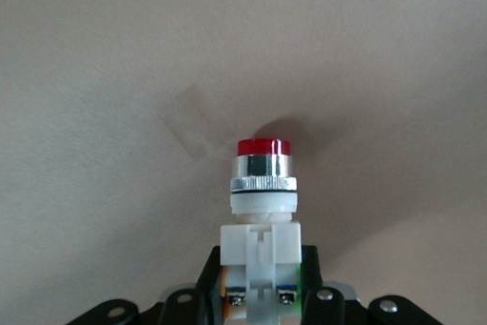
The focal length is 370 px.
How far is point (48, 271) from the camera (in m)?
0.19
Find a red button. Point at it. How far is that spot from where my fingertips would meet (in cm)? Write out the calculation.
Where the fingertips would meet: pixel (265, 267), depth ~ 16.4 cm
Red button: pixel (254, 147), depth ~ 14.7 cm
Ahead = object depth - fingertip depth = 14.7 - 16.4 = -1.7 cm
Right of the fingertips ~ -0.3 cm
Down from the fingertips ~ -5.5 cm
Distance = sqrt(ahead**2 + right**2 + down**2) = sqrt((-1.7)**2 + (-0.3)**2 + (-5.5)**2) = 5.8 cm
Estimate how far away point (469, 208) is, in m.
0.17
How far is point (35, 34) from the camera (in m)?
0.16
